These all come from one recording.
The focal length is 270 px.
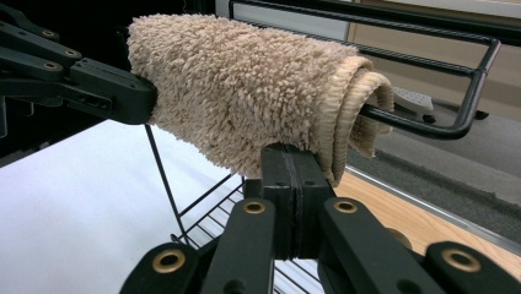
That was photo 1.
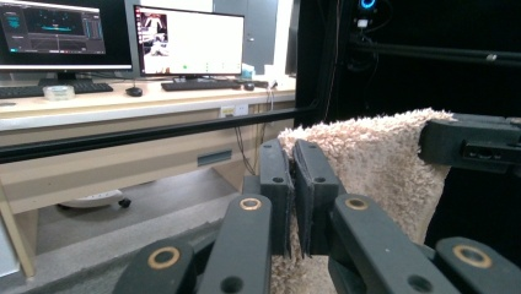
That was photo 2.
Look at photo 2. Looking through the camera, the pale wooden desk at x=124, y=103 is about 44.5 inches away.
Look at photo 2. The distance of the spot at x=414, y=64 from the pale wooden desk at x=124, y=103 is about 49.2 inches.
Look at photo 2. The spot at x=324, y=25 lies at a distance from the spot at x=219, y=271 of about 53.5 inches.
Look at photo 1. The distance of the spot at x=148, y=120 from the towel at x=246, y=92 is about 2.7 inches.
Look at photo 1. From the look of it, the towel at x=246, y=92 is 4.7 inches from the camera.
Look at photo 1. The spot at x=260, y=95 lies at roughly 4.6 inches from the camera.
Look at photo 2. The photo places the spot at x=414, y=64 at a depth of 44.6 inches.
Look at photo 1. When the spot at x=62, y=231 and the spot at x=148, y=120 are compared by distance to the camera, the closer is the spot at x=148, y=120.
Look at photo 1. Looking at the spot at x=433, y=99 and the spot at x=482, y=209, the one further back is the spot at x=433, y=99.
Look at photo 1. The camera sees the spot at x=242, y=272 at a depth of 1.9 inches.
